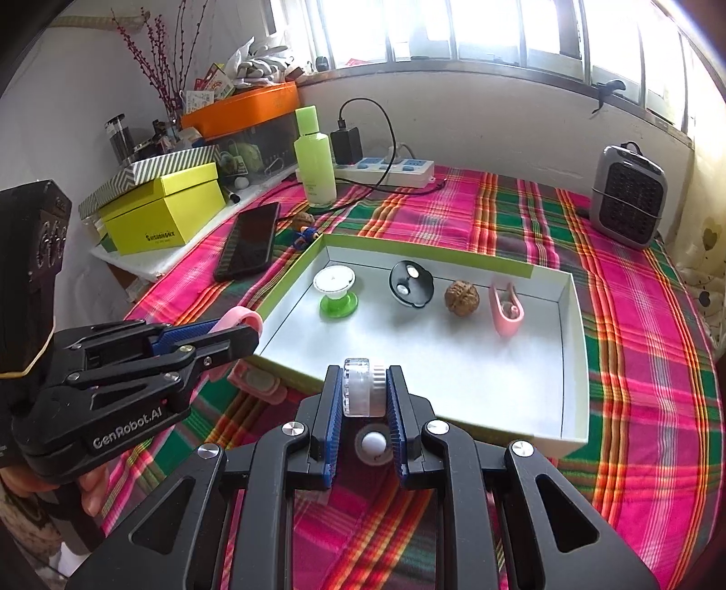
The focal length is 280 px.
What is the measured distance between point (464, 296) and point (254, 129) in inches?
20.98

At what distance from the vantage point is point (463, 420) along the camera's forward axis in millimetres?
129

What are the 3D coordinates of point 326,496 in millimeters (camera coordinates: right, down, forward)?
(-21, 113, 136)

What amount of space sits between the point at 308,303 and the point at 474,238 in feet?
0.630

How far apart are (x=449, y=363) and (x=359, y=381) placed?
0.105m

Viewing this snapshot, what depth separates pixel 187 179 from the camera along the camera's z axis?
14.85 inches

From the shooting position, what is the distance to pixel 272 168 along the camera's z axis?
56.7 cm

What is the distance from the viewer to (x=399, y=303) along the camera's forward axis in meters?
0.238

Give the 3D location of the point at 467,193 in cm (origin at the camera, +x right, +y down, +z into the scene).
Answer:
(16.3, -17.1, 38.2)

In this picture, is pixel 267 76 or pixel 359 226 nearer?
pixel 359 226

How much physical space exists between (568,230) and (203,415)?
0.463 meters

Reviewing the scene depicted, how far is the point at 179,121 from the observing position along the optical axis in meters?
0.528

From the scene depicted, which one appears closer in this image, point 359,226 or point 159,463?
point 159,463

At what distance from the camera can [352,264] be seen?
28.5cm

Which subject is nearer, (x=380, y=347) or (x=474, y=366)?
(x=474, y=366)

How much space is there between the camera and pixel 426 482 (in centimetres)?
6.5

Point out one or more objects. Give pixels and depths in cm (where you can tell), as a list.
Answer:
- yellow box [166,213]: 36.0 cm
- small clear ridged jar [363,387]

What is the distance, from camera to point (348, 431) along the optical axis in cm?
16.8
